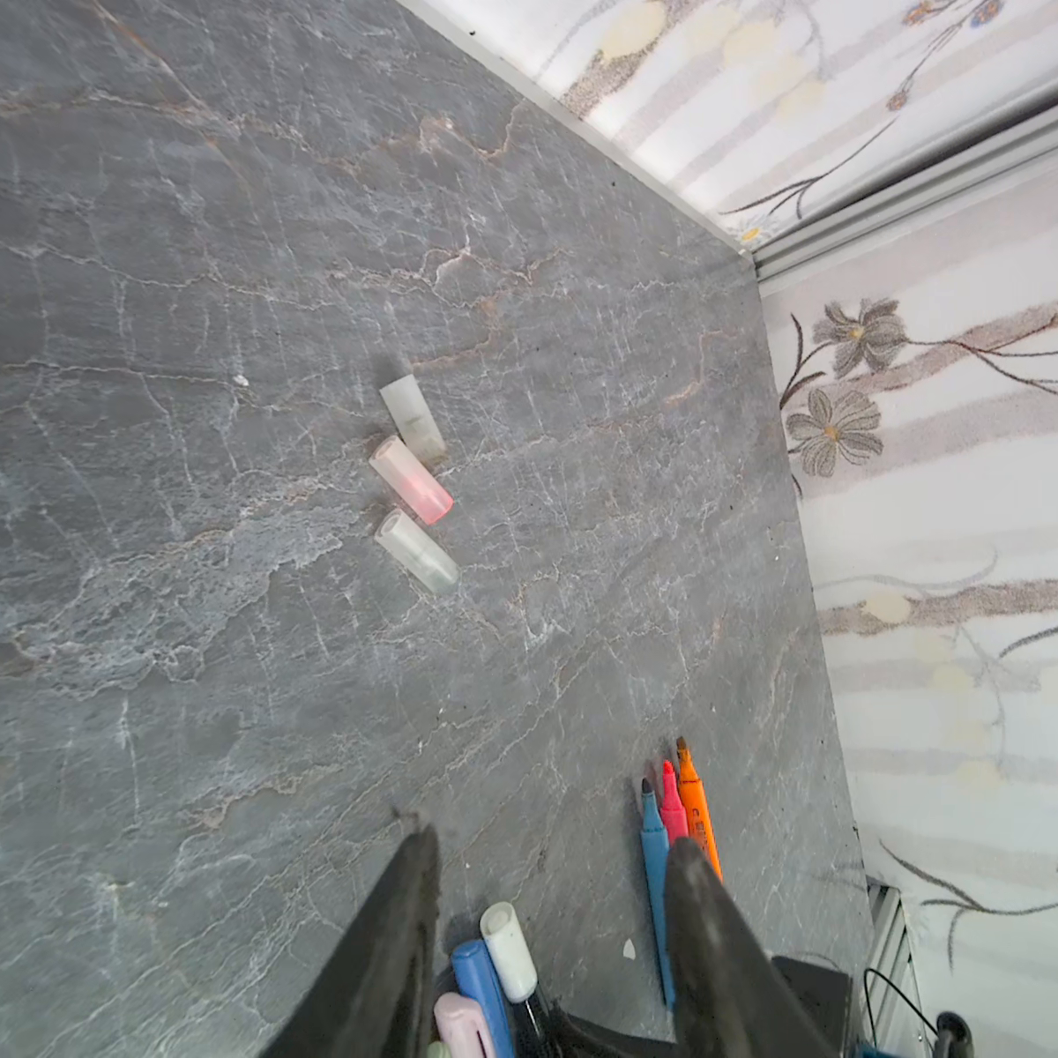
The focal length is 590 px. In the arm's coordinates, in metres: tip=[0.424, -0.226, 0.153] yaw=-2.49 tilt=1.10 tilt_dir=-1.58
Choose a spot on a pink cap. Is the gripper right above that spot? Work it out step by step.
Pink cap: pixel (460, 1019)
Spot straight below the gripper: (202, 799)
Error right in the image ~ 0.098 m
Error up in the image ~ -0.077 m
Image right, in the arm's axes = (cos(yaw), sin(yaw)) = (cos(-2.49), sin(-2.49)) = (-0.795, -0.606)
Image up, in the arm's axes = (-sin(yaw), cos(yaw)) = (0.606, -0.795)
Move = error right * image right + error up * image up = 0.098 * (-0.795, -0.606) + (-0.077) * (0.606, -0.795) = (-0.125, 0.002) m
New position = tip + move = (0.424, -0.226) + (-0.125, 0.002) = (0.299, -0.224) m
Length of the move = sqrt((-0.125)**2 + 0.002**2) = 0.125 m
Lined up (within 0.02 m)? 0.125 >= 0.02, so no
